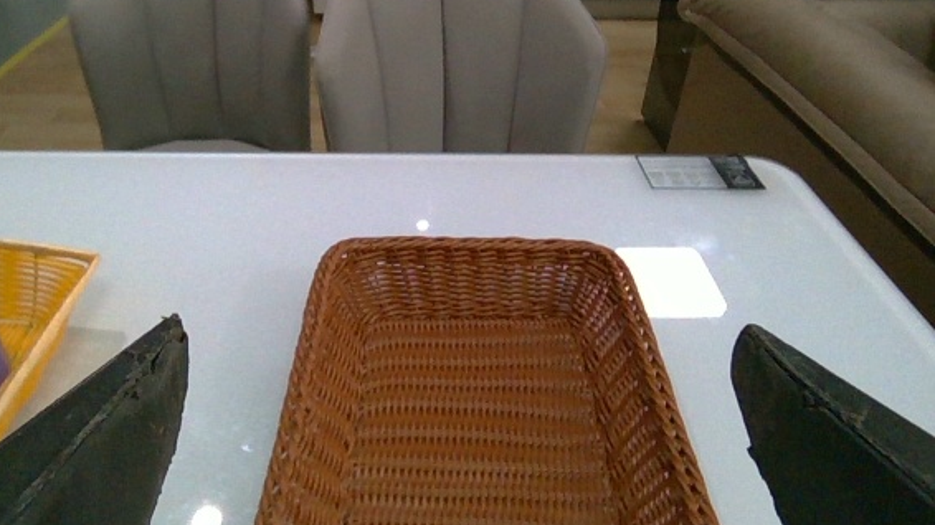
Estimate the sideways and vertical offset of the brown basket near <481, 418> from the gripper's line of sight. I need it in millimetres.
right by 46, then down by 310
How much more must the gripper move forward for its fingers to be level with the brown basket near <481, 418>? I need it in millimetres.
256
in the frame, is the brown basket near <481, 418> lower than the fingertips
yes
